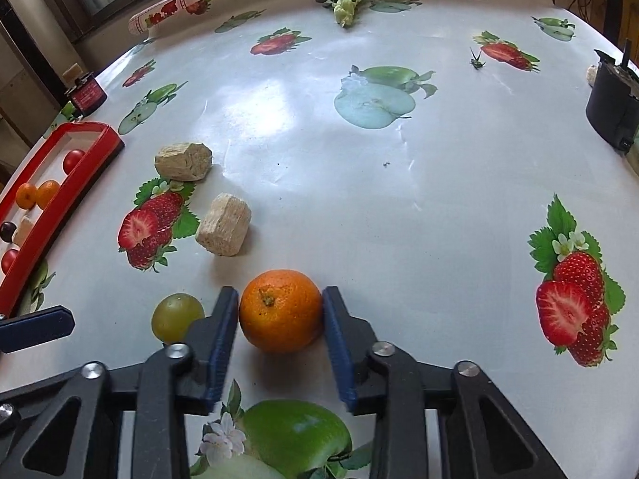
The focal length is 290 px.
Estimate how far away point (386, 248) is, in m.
0.134
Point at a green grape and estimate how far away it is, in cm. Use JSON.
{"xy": [176, 312], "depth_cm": 12.4}
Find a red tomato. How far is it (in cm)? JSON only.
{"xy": [73, 157], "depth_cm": 25.0}
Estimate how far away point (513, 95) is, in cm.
16.2
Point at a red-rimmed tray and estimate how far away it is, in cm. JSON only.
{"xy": [99, 140], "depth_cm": 24.1}
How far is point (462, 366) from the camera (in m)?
0.066
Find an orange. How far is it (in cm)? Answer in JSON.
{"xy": [282, 303], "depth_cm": 10.6}
